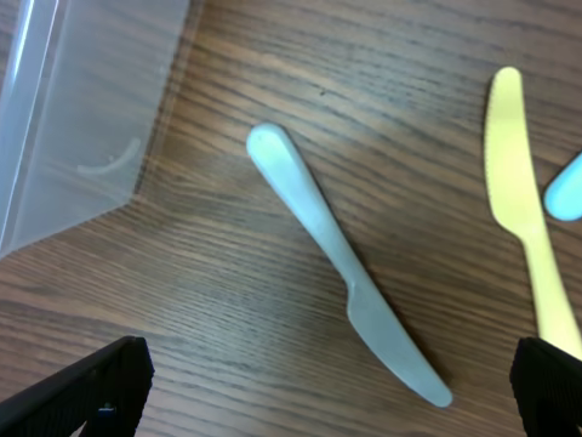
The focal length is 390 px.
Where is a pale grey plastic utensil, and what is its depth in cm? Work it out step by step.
Location: (273, 152)
Opposite edges: (255, 127), (428, 400)
Size in the image = sqrt((428 - 255)^2 + (400 - 127)^2) = 323 px
Physical size ≈ 16.9 cm
Depth = focal length * physical size / size in the image = 390 * 16.9 / 323 = 20.4 cm
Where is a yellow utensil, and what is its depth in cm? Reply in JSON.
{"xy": [515, 202], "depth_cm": 19.0}
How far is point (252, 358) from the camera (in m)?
0.224
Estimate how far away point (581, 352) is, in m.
0.201
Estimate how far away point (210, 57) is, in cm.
19.5
